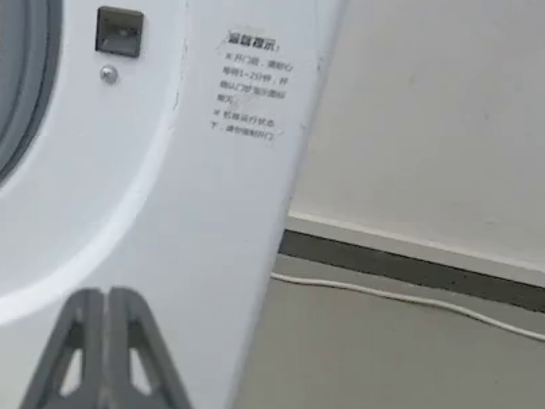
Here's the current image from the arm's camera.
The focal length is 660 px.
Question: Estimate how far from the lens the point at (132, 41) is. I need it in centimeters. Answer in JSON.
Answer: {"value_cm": 32.0}

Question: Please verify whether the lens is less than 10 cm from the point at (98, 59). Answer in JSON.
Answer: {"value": false}

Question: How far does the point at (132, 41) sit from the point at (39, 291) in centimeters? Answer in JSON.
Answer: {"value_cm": 17.3}

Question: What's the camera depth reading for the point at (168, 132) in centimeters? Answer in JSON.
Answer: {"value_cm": 32.3}

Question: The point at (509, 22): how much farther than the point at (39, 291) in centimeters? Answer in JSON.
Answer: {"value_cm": 41.5}

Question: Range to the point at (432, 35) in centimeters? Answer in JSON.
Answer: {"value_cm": 82.9}

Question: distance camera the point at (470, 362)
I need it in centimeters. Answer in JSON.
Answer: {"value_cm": 89.9}

